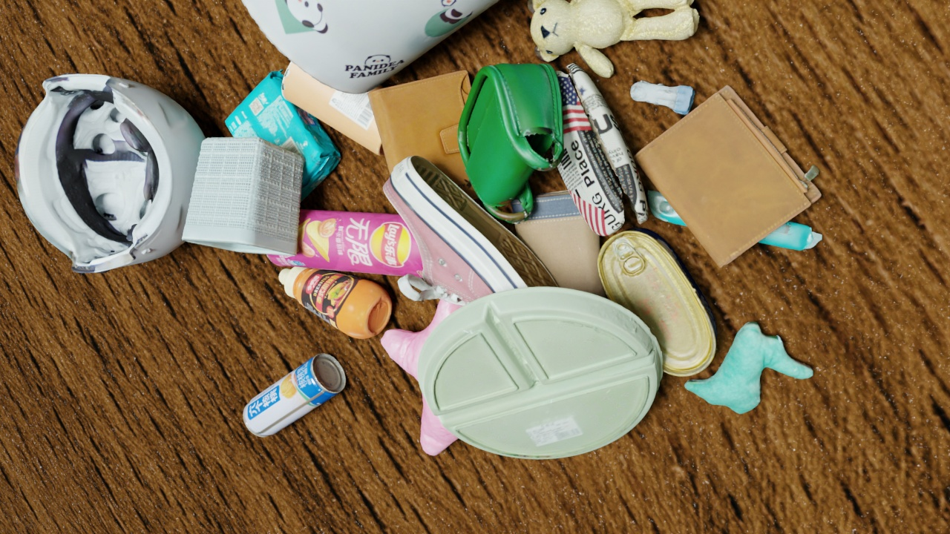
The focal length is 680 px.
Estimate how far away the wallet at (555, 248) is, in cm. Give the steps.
Edges: (535, 198), (603, 295)
Real size parallel to the image plane: about 12.0 cm
Size in pixels = sqrt((603 - 535)^2 + (295 - 198)^2) = 118 px
Distance = focal length * real size / size in pixels = 680 * 12.0 / 118 = 69.2 cm
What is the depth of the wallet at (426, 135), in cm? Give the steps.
Edges: (462, 70), (462, 187)
Real size parallel to the image plane: about 12.0 cm
Size in pixels = 187 - 70 = 117 px
Distance = focal length * real size / size in pixels = 680 * 12.0 / 117 = 69.7 cm
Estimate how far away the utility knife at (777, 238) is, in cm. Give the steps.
Edges: (649, 204), (819, 242)
Real size parallel to the image plane: about 16.1 cm
Size in pixels = sqrt((819 - 649)^2 + (242 - 204)^2) = 174 px
Distance = focal length * real size / size in pixels = 680 * 16.1 / 174 = 62.9 cm
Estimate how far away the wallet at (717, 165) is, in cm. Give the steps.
Edges: (682, 117), (772, 232)
Real size parallel to the image plane: about 13.0 cm
Size in pixels = sqrt((772 - 682)^2 + (232 - 117)^2) = 146 px
Distance = focal length * real size / size in pixels = 680 * 13.0 / 146 = 60.5 cm
